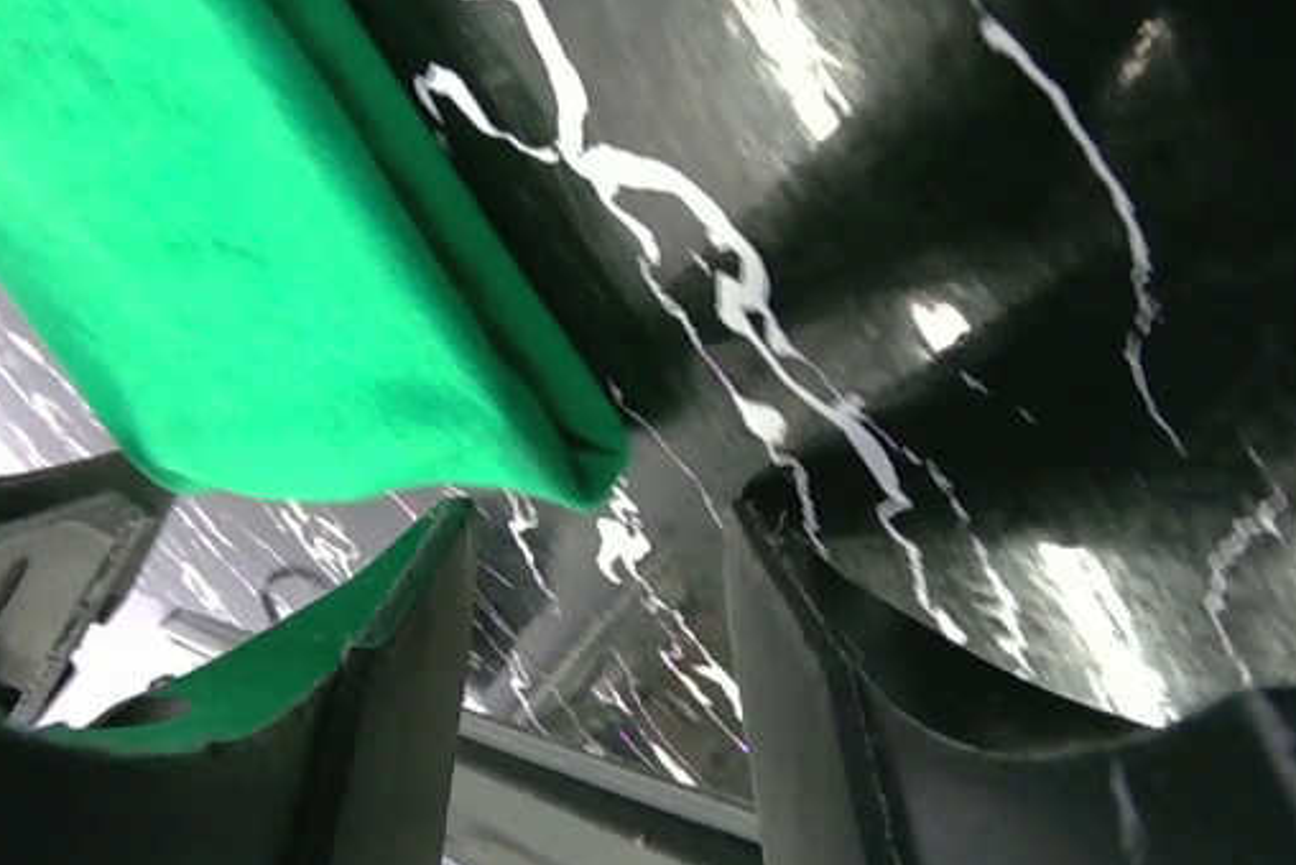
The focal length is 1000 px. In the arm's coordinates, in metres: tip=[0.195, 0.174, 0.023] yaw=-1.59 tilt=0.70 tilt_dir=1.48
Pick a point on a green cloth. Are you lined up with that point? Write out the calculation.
Green cloth: at (98, 34)
Spot straight below the gripper: (657, 468)
Offset right in the image ≈ -0.096 m
Offset up in the image ≈ 0.049 m
Image right, in the arm's axes = (cos(yaw), sin(yaw)) = (cos(-1.59), sin(-1.59)) = (-0.019, -1.000)
Image up, in the arm's axes = (-sin(yaw), cos(yaw)) = (1.000, -0.019)
Move = offset right × image right + offset up × image up = -0.096 × (-0.019, -1.000) + 0.049 × (1.000, -0.019) = (0.051, 0.095) m
New position = tip + move = (0.195, 0.174) + (0.051, 0.095) = (0.246, 0.269) m
Length of the move = √(0.051² + 0.095²) = 0.108 m
Lined up (within 0.02 m)? 0.108 ≥ 0.02, so no
